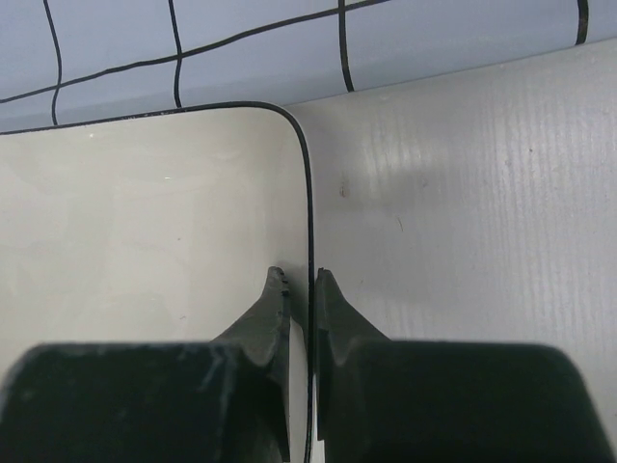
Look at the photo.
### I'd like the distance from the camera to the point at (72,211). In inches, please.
8.1 inches

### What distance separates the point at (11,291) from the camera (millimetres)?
233 millimetres

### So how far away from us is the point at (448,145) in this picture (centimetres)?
15.8 centimetres

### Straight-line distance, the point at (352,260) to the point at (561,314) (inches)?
3.6 inches

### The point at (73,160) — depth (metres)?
0.197 metres

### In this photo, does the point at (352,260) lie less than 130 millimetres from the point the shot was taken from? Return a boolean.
False

